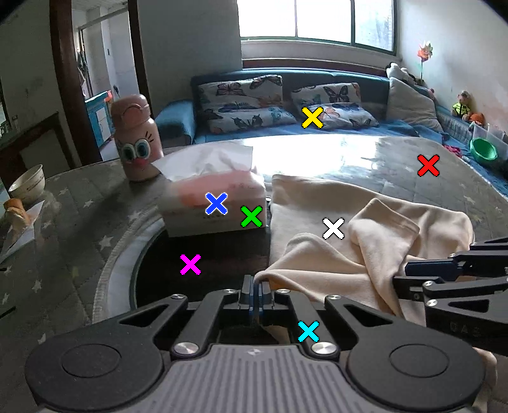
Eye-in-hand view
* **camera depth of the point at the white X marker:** 274 millimetres
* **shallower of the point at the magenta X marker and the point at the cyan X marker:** the point at the cyan X marker
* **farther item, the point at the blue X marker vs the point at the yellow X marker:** the point at the yellow X marker
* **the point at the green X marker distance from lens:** 266 millimetres
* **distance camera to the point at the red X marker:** 401 millimetres
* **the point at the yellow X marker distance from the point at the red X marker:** 1239 millimetres
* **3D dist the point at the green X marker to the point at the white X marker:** 100 millimetres
